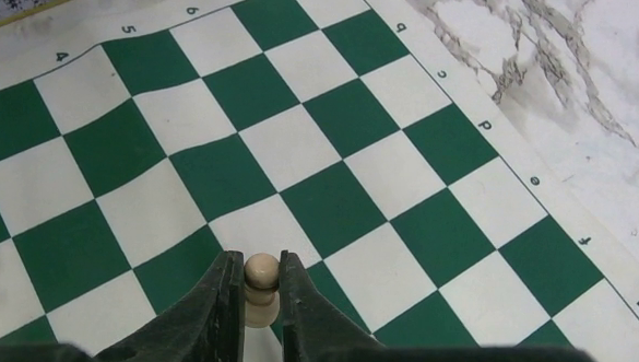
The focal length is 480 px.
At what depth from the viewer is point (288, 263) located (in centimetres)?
12.7

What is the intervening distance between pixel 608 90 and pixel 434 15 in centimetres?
10.9

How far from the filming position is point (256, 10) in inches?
10.46

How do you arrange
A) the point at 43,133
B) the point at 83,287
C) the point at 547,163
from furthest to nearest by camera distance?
the point at 547,163
the point at 43,133
the point at 83,287

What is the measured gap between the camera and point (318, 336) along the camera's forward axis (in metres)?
0.080

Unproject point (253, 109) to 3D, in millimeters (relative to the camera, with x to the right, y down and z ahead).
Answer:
(-33, -35, 236)

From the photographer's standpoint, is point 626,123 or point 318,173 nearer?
point 318,173

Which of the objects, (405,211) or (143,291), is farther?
(405,211)

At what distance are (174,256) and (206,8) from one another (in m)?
0.143

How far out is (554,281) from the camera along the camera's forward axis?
0.737ft

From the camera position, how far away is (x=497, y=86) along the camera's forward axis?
0.274 meters

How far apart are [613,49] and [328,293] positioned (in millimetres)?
240

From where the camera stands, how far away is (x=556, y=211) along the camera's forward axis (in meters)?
0.243

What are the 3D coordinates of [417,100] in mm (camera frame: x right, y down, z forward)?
(51, -42, 258)

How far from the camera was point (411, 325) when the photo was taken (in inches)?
7.94

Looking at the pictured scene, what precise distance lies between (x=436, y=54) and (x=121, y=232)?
0.634 ft

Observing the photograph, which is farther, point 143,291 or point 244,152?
point 244,152

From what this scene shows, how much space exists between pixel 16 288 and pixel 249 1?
0.618 ft

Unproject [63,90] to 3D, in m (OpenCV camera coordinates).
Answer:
(-0.124, -0.044, 0.220)

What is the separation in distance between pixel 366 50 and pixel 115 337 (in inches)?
7.55

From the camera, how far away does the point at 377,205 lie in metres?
0.225

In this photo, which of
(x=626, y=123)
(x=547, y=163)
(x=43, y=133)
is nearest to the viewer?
(x=43, y=133)

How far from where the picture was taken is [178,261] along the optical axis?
0.636 feet
